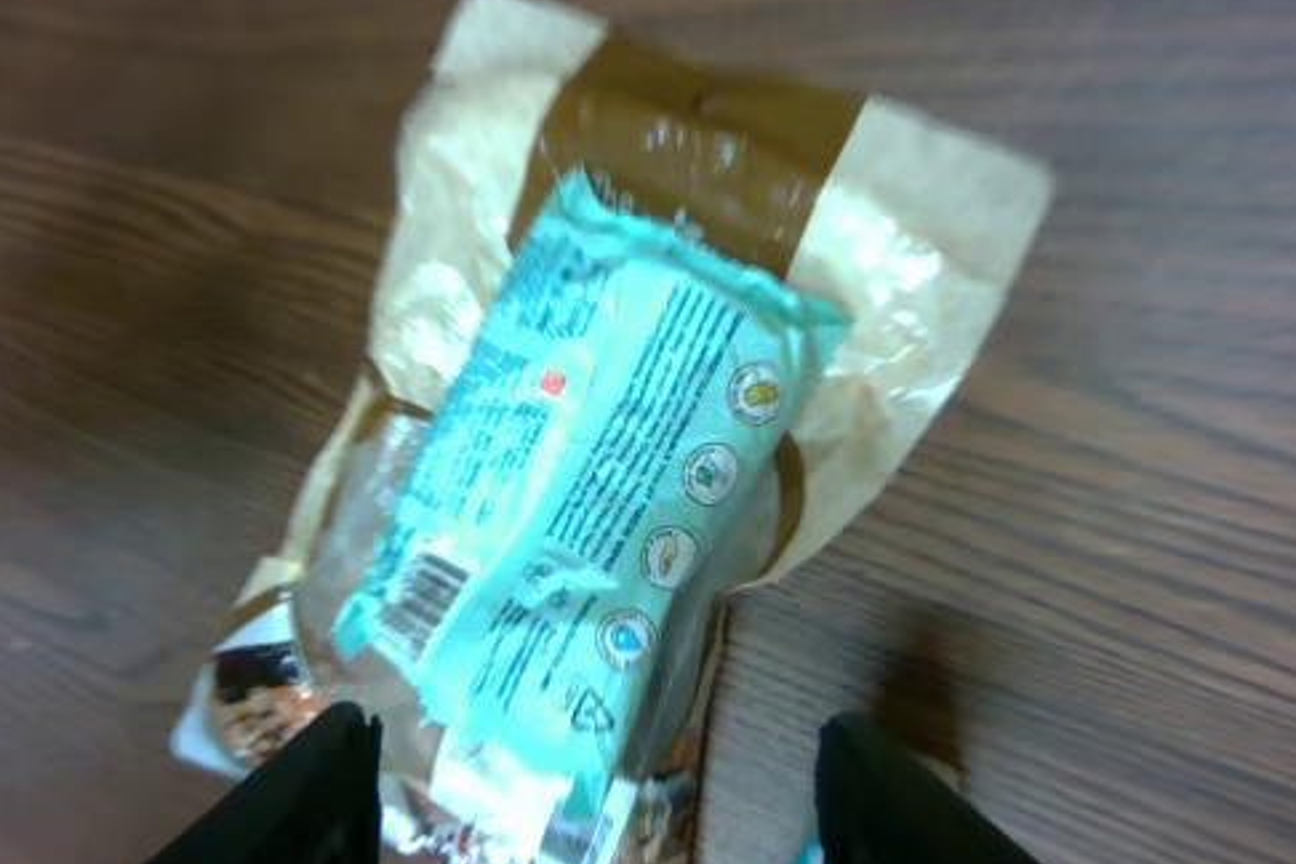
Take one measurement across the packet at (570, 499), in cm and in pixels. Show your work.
True size ≈ 21.8 cm
Edges: (410, 851), (764, 77)
Apparent size = sqrt((764 - 410)^2 + (851 - 77)^2) = 851 px
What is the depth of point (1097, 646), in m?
0.188
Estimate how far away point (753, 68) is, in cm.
20.5
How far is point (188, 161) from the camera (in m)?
0.282
